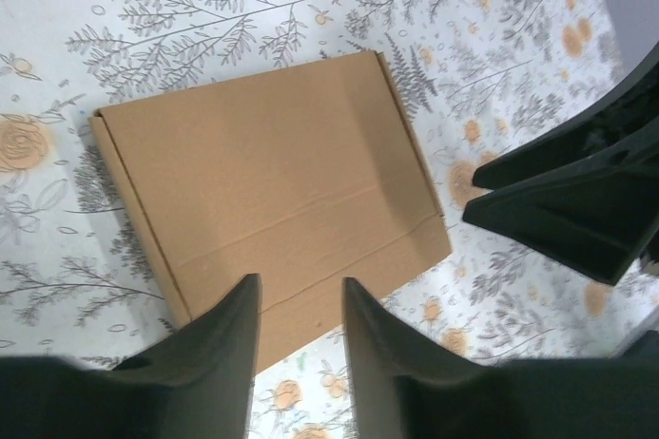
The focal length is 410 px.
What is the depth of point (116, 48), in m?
0.240
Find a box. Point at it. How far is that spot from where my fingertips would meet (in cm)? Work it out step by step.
Where the fingertips would meet: at (303, 284), depth ≈ 14.9 cm
Box: at (266, 163), depth ≈ 24.2 cm
Ahead = object depth − fingertip depth = 24.2 − 14.9 = 9.3 cm
Right of the fingertips ≈ -2.3 cm
Down from the fingertips ≈ -5.9 cm
Distance = √(ahead² + right² + down²) = √(9.3² + (-2.3)² + (-5.9)²) = 11.3 cm
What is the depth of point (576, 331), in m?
0.424
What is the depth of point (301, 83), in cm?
26.1
